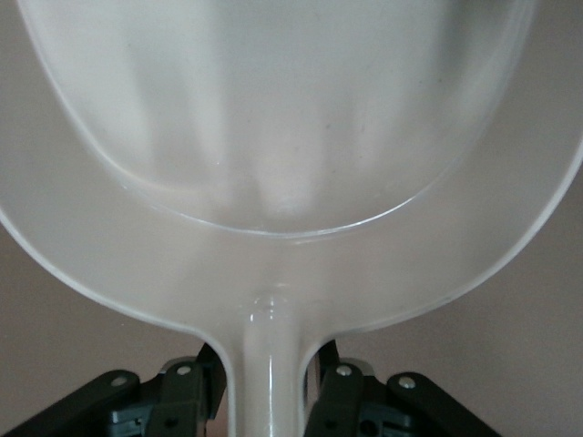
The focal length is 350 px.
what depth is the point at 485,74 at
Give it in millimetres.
approximately 150 mm
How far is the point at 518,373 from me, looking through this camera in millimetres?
approximately 212 mm
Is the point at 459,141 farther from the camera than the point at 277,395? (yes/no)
yes
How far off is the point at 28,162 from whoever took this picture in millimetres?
approximately 138 mm
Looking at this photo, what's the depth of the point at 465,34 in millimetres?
approximately 145 mm
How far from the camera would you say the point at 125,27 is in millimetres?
approximately 147 mm
